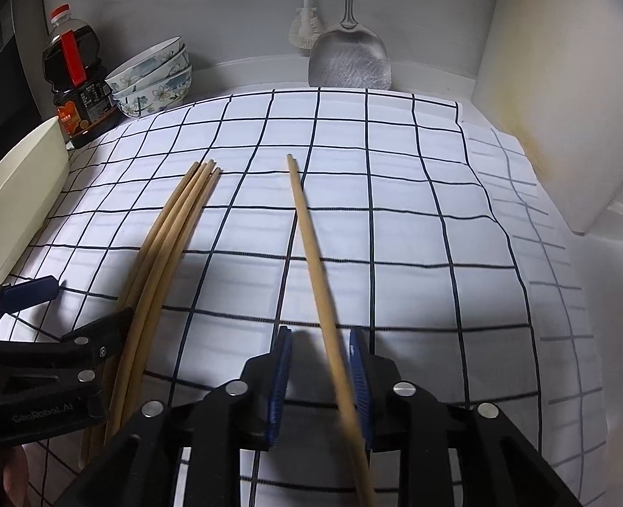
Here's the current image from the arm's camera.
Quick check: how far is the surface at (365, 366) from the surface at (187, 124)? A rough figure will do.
28 cm.

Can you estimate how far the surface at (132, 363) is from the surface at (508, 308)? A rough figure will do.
21 cm.

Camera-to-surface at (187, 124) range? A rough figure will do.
25 cm.

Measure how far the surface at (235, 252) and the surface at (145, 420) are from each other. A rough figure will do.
11 cm.

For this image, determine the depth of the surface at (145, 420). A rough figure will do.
6 cm.

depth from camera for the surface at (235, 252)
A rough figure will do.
16 cm.

